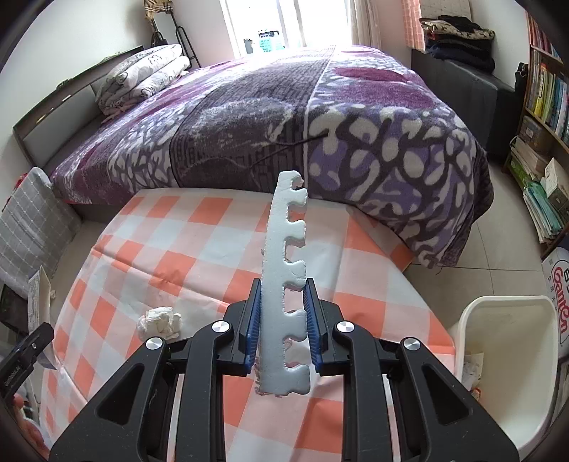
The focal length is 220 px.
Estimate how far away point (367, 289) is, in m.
0.213
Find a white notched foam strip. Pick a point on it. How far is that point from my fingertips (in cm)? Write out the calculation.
Where the fingertips would meet: at (286, 292), depth: about 12.9 cm
White notched foam strip: at (277, 379), depth: about 8.6 cm
Forward = object depth - fingertip depth = 8.6 - 12.9 = -4.3 cm
Right of the fingertips: about -0.4 cm
Down from the fingertips: about 3.3 cm
Total distance = sqrt(forward^2 + right^2 + down^2) = sqrt((-4.3)^2 + (-0.4)^2 + 3.3^2) = 5.4 cm
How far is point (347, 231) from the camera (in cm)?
26.2
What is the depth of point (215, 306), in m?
0.213
